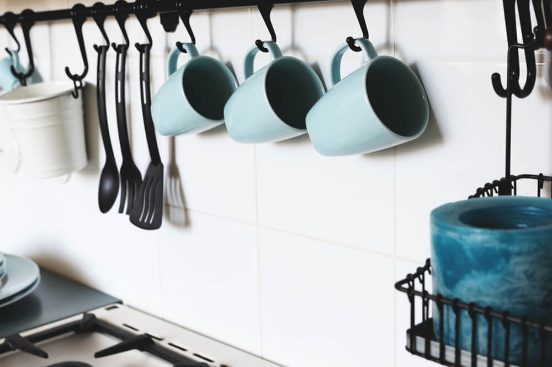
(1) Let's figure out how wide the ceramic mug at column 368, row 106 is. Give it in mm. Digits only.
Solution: 99
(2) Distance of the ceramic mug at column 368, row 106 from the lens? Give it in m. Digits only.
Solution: 0.859
